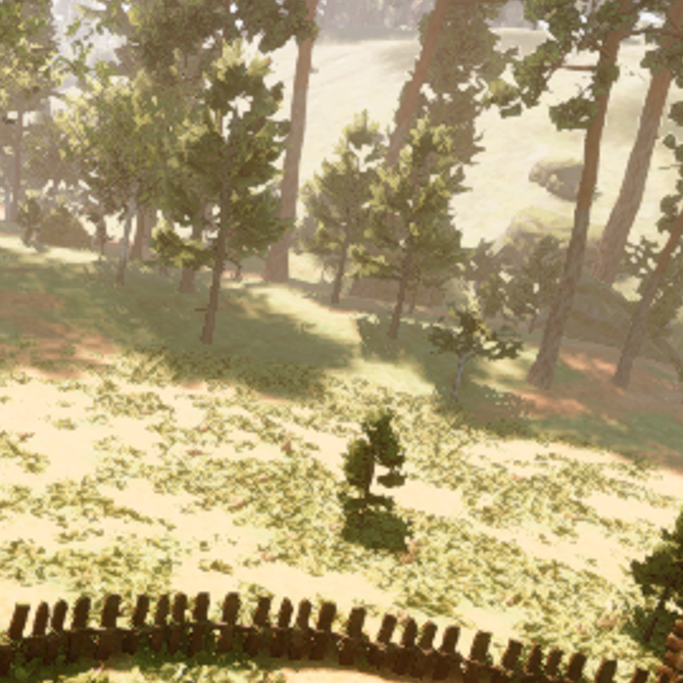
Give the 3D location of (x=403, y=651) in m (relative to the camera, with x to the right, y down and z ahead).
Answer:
(1.12, 6.12, 15.88)

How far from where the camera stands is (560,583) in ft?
73.8

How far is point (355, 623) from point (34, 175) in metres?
65.9

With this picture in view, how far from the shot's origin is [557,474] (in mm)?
32089

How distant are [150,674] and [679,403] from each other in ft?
133

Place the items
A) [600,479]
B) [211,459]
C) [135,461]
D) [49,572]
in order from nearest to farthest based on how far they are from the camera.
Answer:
1. [49,572]
2. [135,461]
3. [211,459]
4. [600,479]

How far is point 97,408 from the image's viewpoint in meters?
29.4

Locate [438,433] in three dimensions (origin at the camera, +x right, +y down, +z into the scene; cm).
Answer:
(390, 412, 3594)

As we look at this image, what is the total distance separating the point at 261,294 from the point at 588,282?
23.4m

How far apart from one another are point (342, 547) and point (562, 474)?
13372mm

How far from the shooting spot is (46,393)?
99.1ft

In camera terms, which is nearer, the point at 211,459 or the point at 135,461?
the point at 135,461

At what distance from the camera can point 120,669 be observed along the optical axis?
13588 millimetres

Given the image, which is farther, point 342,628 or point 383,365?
point 383,365

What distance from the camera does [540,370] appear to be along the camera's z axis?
4437 centimetres

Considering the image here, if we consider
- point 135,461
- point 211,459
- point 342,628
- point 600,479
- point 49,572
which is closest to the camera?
point 49,572

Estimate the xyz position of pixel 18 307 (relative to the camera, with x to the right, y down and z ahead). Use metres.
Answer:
(-16.79, -1.74, 39.91)

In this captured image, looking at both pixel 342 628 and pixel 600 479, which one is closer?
pixel 342 628

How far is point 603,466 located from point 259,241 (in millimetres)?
19041

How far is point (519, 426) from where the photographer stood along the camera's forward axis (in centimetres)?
3878

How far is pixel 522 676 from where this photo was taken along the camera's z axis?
1626 cm

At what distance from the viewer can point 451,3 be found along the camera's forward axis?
5885 centimetres

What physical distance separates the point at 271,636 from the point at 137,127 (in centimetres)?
3191
